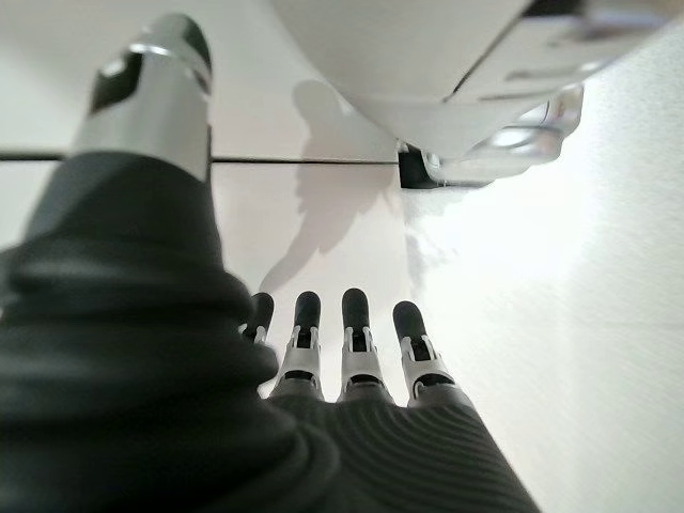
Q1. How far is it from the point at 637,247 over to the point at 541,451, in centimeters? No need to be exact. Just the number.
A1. 39

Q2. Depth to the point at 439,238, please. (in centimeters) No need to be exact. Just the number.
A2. 62

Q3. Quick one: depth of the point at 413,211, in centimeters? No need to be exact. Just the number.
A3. 63

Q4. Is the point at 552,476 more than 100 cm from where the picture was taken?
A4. no

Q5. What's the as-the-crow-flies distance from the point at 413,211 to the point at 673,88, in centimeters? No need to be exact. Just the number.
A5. 39

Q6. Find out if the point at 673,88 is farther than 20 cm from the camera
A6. yes

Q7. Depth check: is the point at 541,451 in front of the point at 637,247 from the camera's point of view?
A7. no

